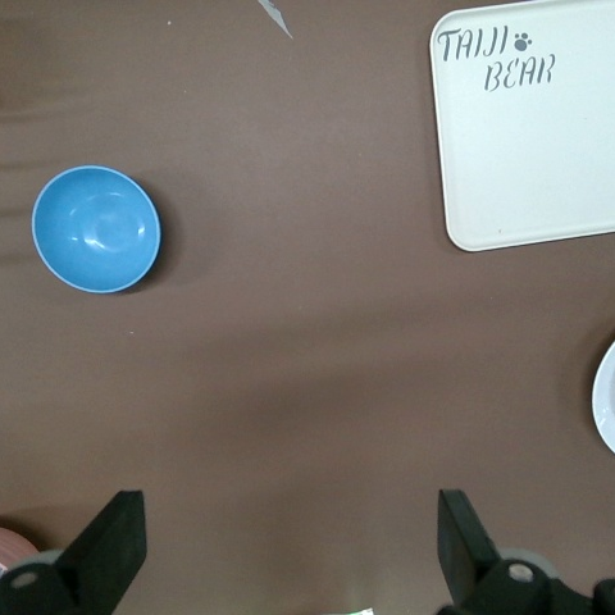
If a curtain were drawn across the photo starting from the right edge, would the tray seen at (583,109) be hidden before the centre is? yes
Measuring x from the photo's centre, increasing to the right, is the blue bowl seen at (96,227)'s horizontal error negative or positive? negative
